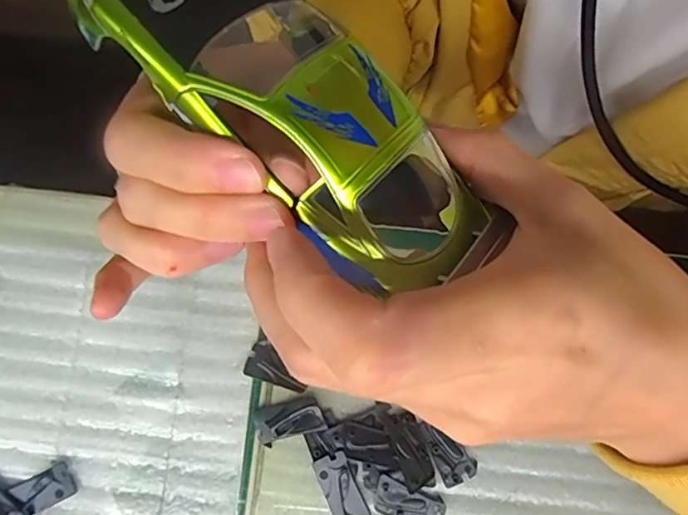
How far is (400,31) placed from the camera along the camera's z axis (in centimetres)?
27.6

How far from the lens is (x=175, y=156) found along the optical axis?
133 mm

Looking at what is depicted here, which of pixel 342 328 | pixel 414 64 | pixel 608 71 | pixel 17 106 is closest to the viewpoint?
pixel 342 328

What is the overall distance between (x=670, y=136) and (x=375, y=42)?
0.144 m

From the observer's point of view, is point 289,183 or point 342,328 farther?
point 289,183

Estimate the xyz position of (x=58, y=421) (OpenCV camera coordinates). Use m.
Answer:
(-0.139, 0.080, 0.268)

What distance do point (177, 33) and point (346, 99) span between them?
0.044m

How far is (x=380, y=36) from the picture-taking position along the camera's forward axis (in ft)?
0.895

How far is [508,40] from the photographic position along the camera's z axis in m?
0.280

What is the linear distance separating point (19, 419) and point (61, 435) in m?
0.023

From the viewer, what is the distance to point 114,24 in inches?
5.13

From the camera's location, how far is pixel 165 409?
0.267m

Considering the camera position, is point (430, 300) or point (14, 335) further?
point (14, 335)

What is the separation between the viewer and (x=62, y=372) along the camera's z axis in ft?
0.892

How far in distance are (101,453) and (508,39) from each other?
287mm

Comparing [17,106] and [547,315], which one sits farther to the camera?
[17,106]

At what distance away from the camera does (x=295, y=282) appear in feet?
0.363

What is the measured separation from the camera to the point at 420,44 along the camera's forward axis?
280 mm

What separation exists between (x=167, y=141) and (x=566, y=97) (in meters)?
0.230

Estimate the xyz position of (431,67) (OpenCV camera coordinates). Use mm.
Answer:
(48, -103, 297)

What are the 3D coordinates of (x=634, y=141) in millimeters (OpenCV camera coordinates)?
(140, -56, 265)

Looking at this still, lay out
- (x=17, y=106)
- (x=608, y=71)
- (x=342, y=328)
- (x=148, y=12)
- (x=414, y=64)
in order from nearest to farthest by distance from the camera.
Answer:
(x=342, y=328) < (x=148, y=12) < (x=608, y=71) < (x=414, y=64) < (x=17, y=106)

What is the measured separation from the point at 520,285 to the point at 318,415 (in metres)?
0.174
